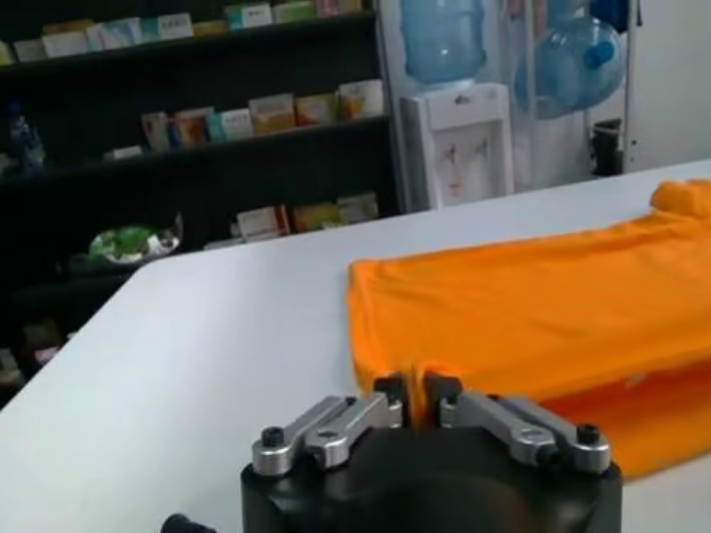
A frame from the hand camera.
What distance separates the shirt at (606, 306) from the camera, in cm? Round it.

~34 centimeters

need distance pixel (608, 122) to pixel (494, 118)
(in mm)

~614 millimeters

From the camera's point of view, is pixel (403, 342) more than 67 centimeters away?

no

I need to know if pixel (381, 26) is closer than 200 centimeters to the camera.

yes

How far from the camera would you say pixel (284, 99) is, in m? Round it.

~1.66 meters

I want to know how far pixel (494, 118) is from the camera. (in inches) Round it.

~58 inches

